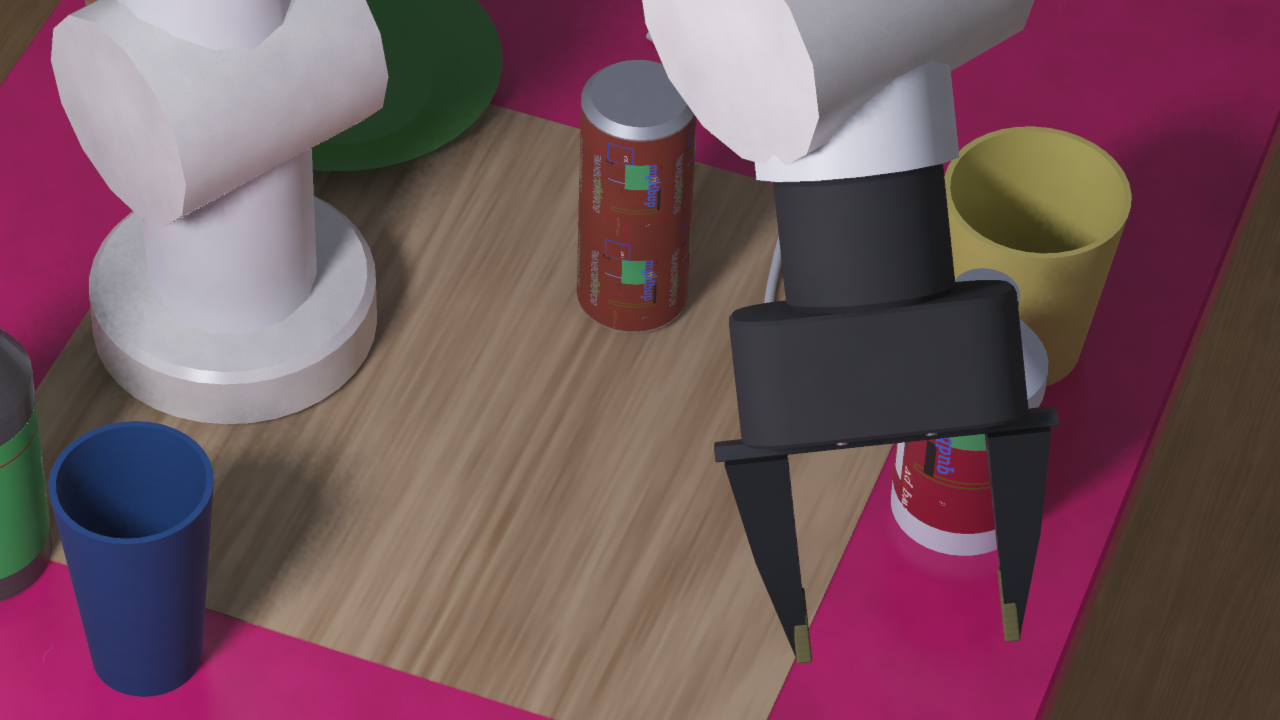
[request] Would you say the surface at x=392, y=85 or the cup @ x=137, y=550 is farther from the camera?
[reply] The surface at x=392, y=85
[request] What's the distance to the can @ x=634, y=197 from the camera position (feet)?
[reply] Around 6.3 feet
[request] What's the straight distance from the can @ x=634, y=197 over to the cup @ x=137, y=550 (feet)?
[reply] Around 1.0 feet
